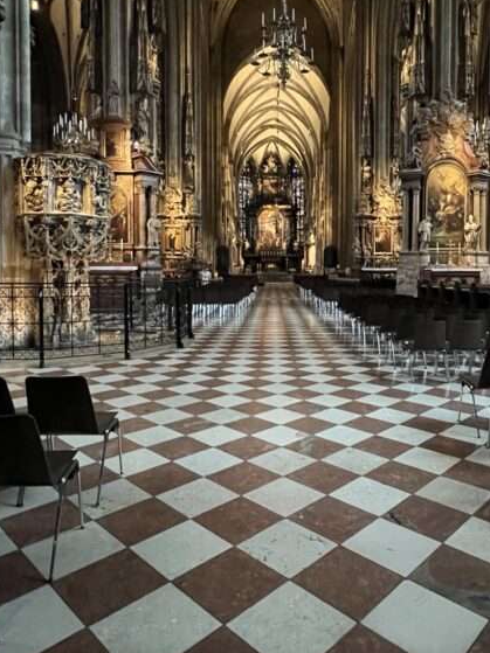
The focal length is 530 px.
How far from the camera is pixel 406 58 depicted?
56.1 ft

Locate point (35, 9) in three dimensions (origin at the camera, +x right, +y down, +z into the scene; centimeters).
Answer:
(-994, -1523, 2519)

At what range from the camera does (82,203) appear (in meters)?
9.23

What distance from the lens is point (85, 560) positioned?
8.83ft

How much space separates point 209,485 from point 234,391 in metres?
2.55

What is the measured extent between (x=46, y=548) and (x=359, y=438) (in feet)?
8.01

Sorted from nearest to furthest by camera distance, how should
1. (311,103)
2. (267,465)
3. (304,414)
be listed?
1. (267,465)
2. (304,414)
3. (311,103)

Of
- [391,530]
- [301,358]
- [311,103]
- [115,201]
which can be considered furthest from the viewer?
[311,103]

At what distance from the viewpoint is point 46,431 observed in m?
3.33

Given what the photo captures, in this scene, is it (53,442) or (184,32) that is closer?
(53,442)

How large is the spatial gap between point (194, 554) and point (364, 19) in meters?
28.1

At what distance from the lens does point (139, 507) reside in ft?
10.6

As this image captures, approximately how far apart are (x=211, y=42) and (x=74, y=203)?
2878 centimetres

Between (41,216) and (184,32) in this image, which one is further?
(184,32)

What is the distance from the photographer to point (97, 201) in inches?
371

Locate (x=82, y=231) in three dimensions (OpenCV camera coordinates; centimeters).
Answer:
(-276, -166, 926)

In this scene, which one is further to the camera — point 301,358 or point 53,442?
point 301,358

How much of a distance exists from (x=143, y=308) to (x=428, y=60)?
12269 mm

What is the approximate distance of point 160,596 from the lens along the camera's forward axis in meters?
2.37

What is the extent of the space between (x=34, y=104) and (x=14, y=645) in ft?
103

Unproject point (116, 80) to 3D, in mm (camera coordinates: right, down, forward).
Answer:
(-3698, -7208, 15257)

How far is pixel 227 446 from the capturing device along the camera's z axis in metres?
4.22

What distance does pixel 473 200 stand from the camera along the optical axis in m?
15.7
